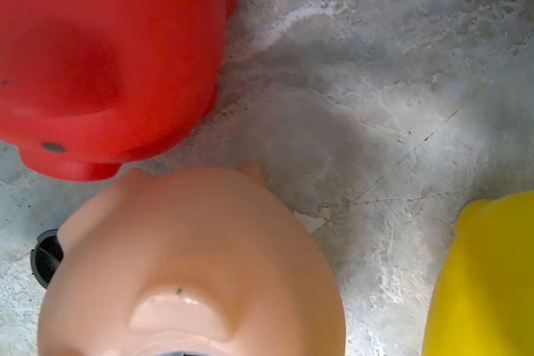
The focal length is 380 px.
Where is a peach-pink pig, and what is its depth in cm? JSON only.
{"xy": [182, 279], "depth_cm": 10.7}
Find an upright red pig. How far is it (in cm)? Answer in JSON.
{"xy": [55, 13], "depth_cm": 11.2}
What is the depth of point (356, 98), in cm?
19.6
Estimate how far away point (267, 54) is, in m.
0.200
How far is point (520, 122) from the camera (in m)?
0.187
